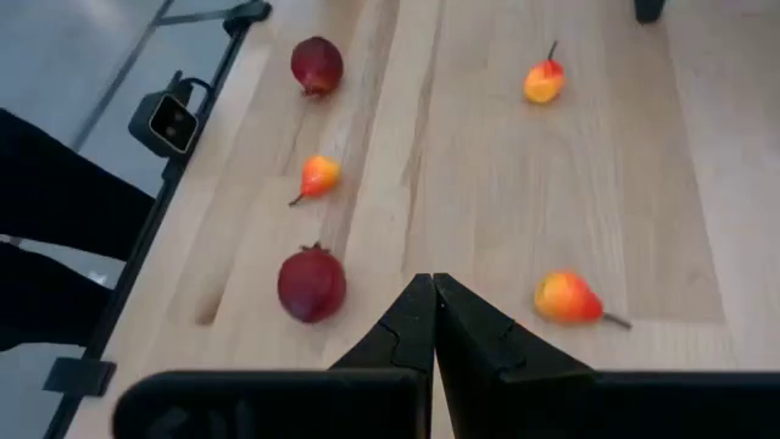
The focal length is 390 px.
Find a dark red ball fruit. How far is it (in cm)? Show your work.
Position in the image: (312, 279)
Edge pixels: (286, 259), (337, 310)
Size in the image = √((337 − 286)² + (310 − 259)²) = 72 px
Real size ≈ 4.7 cm
Depth = focal length × real size / size in the image = 390 × 4.7 / 72 = 25.5 cm
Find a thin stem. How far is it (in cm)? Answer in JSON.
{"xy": [611, 317], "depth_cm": 22.8}
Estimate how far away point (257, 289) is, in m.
0.296
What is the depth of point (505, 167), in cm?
29.2
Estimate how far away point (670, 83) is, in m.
0.291
